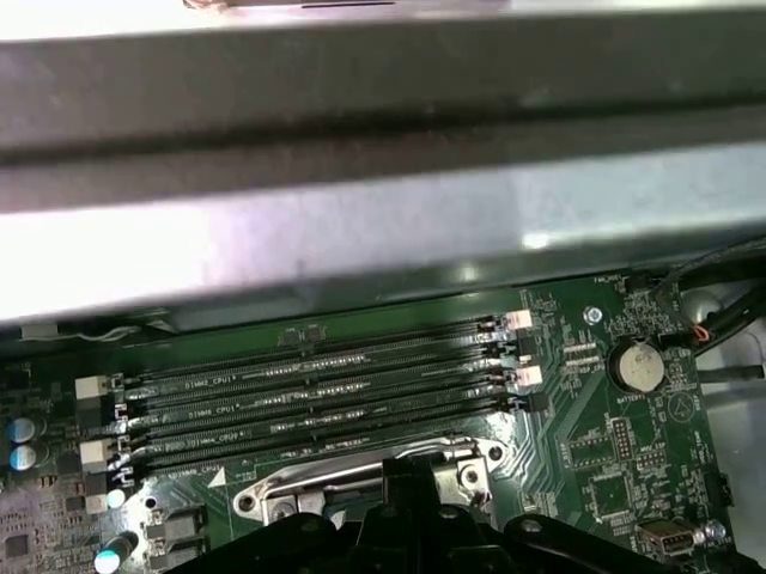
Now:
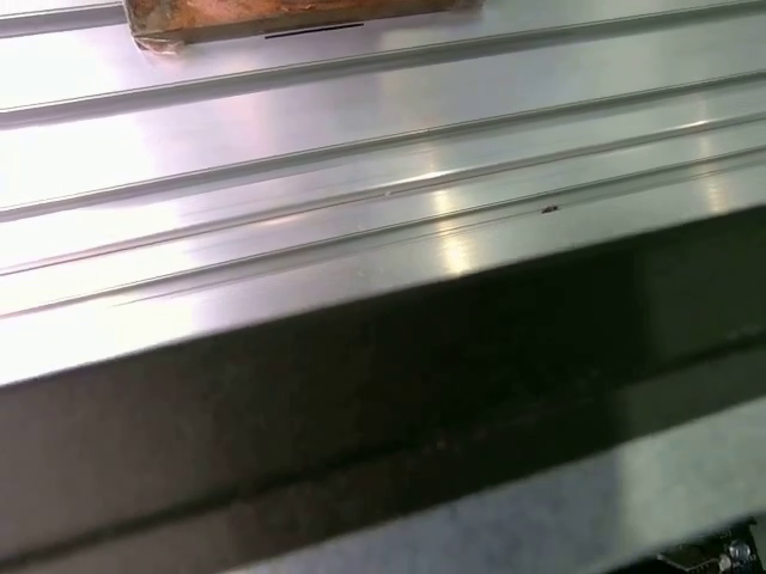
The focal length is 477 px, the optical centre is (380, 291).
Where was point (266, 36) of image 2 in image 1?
[303, 6]
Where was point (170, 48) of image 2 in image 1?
[213, 7]
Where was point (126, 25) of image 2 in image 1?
out of view
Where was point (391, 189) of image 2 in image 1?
hidden
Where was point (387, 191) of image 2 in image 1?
hidden
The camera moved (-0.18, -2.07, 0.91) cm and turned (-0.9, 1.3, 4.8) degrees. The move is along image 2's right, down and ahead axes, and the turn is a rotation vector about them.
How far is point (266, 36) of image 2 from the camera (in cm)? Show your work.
Same point in image 1: (303, 6)
Lens distortion: small
Without the rotation = (303, 6) rotated by (0.9, -1.3, -4.8) degrees = (267, 2)
Disparity in y = 2 - 36 = -34 px
Pixels from centre = 2 - 291 = -289 px
Depth = (focal length * move down - pixels from centre * move ahead) / disparity = (477 * (-2.07) - (-289) * 0.91) / (-34) = (-987.39 - (-262.99)) / (-34) = -724.4 / (-34) = 21.3 cm
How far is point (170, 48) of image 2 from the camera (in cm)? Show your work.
Same point in image 1: (213, 7)
Lens distortion: small
Without the rotation = (213, 7) rotated by (0.9, -1.3, -4.8) degrees = (175, 10)
Disparity in y = 10 - 48 = -38 px
Pixels from centre = 10 - 291 = -281 px
Depth = (focal length * move down - pixels from centre * move ahead) / disparity = (477 * (-2.07) - (-281) * 0.91) / (-38) = (-987.39 - (-255.71)) / (-38) = -731.68 / (-38) = 19.3 cm
